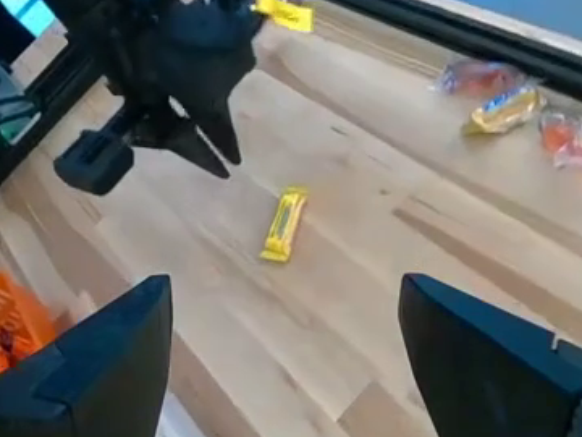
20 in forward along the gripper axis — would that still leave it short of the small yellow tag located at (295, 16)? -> No.
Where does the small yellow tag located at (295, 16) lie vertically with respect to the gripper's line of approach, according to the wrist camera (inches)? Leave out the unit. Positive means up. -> 2.0
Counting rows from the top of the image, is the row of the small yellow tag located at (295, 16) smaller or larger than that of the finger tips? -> Smaller.
